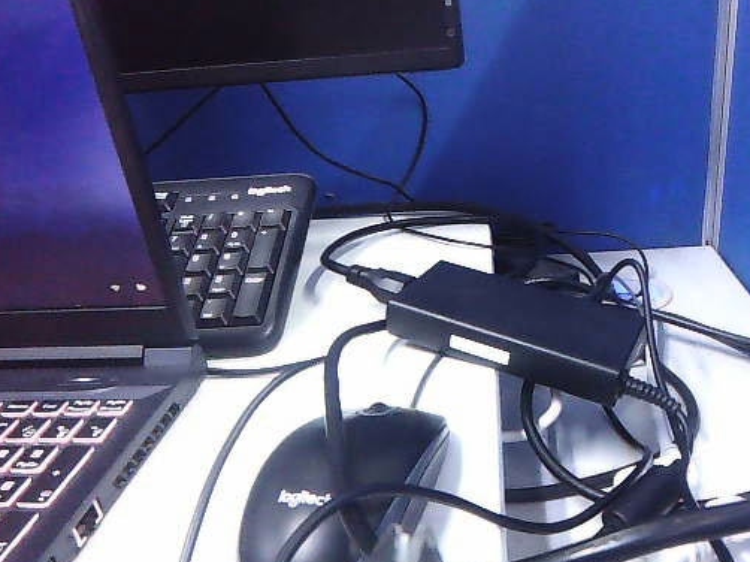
1. From the camera's viewpoint, should the power brick near (516, 326) be moved right or left to close the sideways gap to the mouse near (295, 459)?
Left.
2. If this image were projected onto a see-through screen, is the power brick near (516, 326) on the right or left for viewers behind the screen?
Left.
